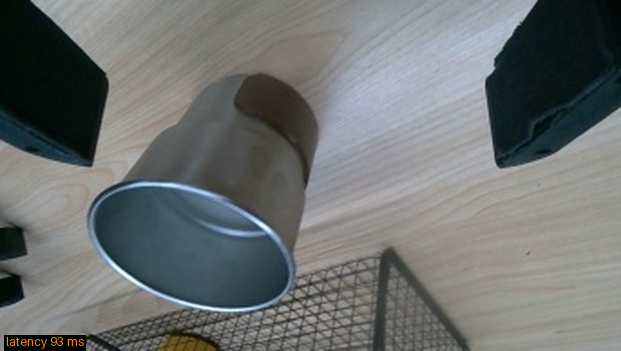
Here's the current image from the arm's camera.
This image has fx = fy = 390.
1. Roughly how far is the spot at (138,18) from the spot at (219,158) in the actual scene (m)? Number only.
0.092
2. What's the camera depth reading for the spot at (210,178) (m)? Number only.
0.130
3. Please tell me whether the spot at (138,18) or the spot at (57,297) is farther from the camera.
spot at (57,297)
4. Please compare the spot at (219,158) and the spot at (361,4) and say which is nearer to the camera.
spot at (219,158)
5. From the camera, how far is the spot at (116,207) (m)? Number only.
0.161
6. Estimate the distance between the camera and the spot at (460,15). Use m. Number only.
0.157
